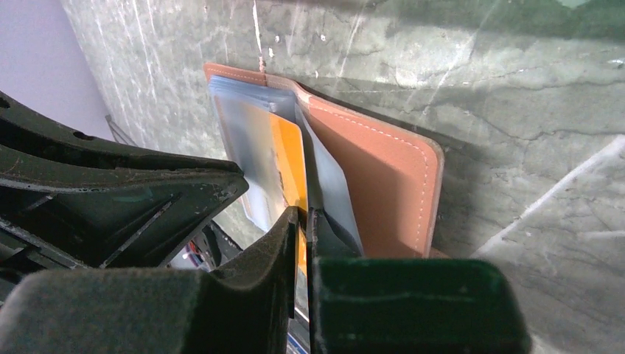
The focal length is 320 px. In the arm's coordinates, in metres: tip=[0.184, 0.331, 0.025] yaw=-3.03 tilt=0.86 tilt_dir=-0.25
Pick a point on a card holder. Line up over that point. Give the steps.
Card holder: at (389, 158)
Where the gripper would land: (333, 199)
Offset right in the image ≈ 0.034 m
Offset up in the image ≈ 0.040 m
Image right, in the arm's axes = (cos(yaw), sin(yaw)) = (cos(-3.03), sin(-3.03)) = (-0.994, -0.111)
Image up, in the arm's axes = (-sin(yaw), cos(yaw)) = (0.111, -0.994)
Move = offset right × image right + offset up × image up = 0.034 × (-0.994, -0.111) + 0.040 × (0.111, -0.994) = (-0.029, -0.044) m
New position = tip + move = (0.184, 0.331) + (-0.029, -0.044) = (0.155, 0.287) m
Length of the move = √((-0.029)² + (-0.044)²) = 0.053 m
Lined up before moving (within 0.02 m)? 0.053 ≥ 0.02, so no
